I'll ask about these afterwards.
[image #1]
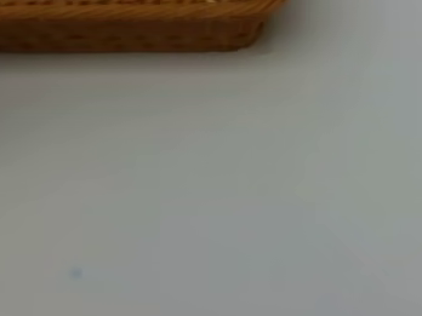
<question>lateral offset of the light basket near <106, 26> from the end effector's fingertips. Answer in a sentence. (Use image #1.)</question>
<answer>Relative to the jaws, the side-to-side position of the light basket near <106, 26> is 9.5 cm left.</answer>
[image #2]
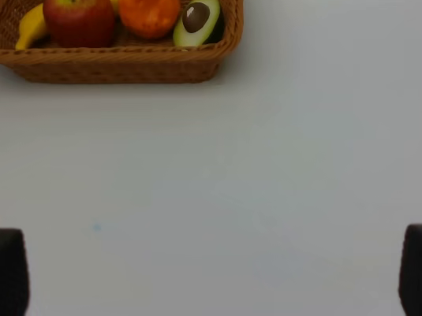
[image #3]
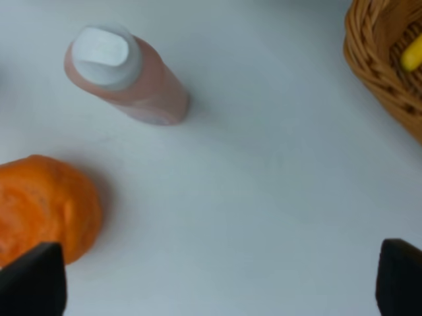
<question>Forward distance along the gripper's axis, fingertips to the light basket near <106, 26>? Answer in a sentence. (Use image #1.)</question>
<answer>The forward distance from the fingertips along the gripper's axis to the light basket near <106, 26> is 40.4 cm.</answer>
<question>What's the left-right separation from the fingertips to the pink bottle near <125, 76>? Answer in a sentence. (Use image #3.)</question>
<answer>The sideways correction needed to align the end effector with the pink bottle near <125, 76> is 3.9 cm left.</answer>
